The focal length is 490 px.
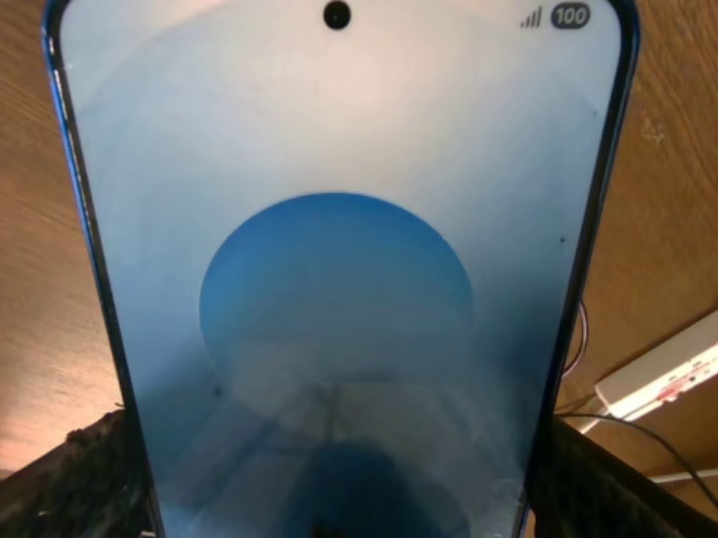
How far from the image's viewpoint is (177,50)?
6.3cm

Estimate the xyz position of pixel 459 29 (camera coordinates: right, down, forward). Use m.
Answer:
(0.013, -0.030, 0.061)

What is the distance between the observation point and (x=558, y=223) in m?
0.071

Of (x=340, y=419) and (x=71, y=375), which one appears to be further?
(x=71, y=375)

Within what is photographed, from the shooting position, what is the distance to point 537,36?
0.061 m

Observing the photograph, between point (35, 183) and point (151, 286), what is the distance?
7.39 inches

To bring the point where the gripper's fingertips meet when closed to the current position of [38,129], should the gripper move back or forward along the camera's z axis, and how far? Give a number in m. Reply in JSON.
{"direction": "forward", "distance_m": 0.108}

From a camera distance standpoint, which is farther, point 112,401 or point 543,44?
point 112,401

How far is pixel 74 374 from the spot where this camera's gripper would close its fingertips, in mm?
274

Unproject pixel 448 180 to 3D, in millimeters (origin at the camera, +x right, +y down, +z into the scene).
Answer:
(13, -13, 69)

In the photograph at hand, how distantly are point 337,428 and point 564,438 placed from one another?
0.039m

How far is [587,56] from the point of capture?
0.062m

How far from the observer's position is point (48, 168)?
215mm

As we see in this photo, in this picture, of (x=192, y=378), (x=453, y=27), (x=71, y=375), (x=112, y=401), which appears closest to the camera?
(x=453, y=27)

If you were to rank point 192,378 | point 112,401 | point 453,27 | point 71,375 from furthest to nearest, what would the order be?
1. point 112,401
2. point 71,375
3. point 192,378
4. point 453,27

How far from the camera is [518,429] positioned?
0.086 metres

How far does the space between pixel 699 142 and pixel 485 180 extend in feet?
0.960

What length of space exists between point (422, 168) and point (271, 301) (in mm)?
31

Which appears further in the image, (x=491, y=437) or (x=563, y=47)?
(x=491, y=437)

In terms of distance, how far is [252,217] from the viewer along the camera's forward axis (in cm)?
7.2

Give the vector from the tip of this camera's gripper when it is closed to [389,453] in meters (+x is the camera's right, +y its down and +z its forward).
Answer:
(0.009, 0.000, -0.007)

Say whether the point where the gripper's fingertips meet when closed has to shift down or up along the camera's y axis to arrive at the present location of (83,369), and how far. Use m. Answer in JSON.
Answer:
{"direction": "down", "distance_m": 0.030}

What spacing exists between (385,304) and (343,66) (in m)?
0.035

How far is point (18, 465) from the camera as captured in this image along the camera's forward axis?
0.351 meters

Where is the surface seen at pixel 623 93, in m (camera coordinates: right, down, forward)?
(0.035, -0.023, 0.064)

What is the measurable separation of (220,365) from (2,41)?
7.15 inches

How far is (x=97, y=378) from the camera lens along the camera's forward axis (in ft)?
1.013
